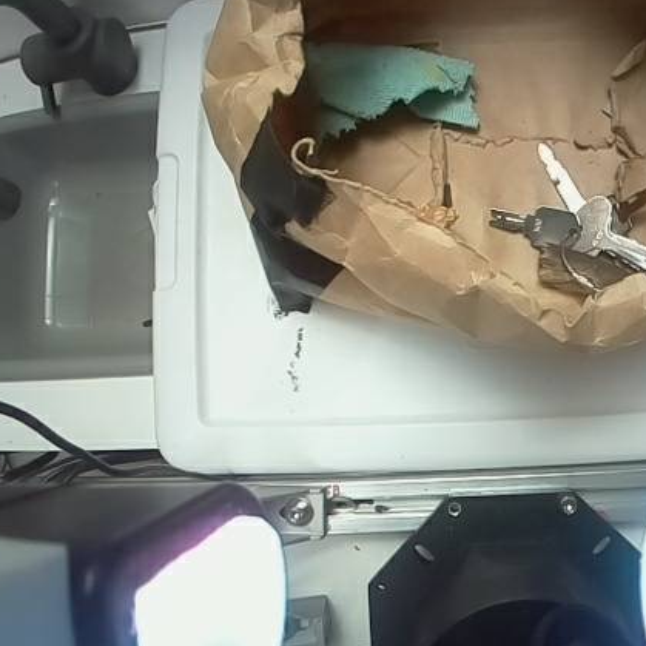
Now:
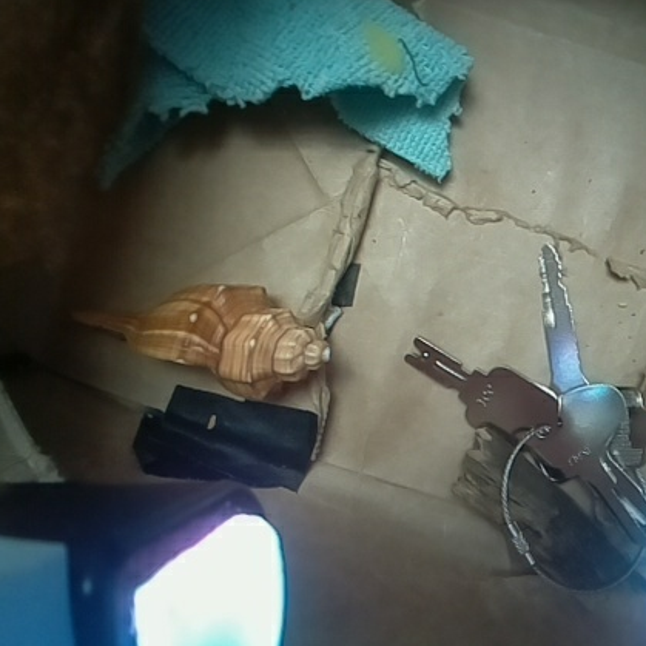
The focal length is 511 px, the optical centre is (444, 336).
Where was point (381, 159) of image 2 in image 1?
[442, 129]
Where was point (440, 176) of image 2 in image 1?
[475, 126]
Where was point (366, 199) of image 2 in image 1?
[443, 149]
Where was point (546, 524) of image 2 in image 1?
[593, 273]
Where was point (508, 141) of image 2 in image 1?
[501, 101]
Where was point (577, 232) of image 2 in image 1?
[553, 133]
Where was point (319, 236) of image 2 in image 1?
[425, 176]
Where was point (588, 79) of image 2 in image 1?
[530, 58]
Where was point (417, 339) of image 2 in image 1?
[492, 210]
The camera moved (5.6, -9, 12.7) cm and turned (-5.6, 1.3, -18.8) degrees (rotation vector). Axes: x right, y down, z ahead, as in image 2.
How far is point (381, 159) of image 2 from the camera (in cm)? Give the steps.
Match in image 1: (442, 129)
Lens distortion: small
With the camera's turn undone = (442, 129) rotated by (5.6, -1.3, 18.8) degrees = (508, 79)
Shift in x = 508 - 381 = 127 px
Pixels from centre = 508 - 444 = 64 px
Depth = (focal length * move right - pixels from centre * move ahead) / shift = (511 * 5.6 - 64 * 12.7) / 127 = (2861.6 - 812.8) / 127 = 2048.8 / 127 = 16.1 cm
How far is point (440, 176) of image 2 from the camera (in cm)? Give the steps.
Match in image 1: (475, 126)
Lens distortion: small
With the camera's turn undone = (475, 126) rotated by (5.6, -1.3, 18.8) degrees = (542, 87)
Shift in x = 542 - 440 = 102 px
Pixels from centre = 542 - 444 = 98 px
Depth = (focal length * move right - pixels from centre * move ahead) / shift = (511 * 5.6 - 98 * 12.7) / 102 = (2861.6 - 1244.6) / 102 = 1617 / 102 = 15.9 cm
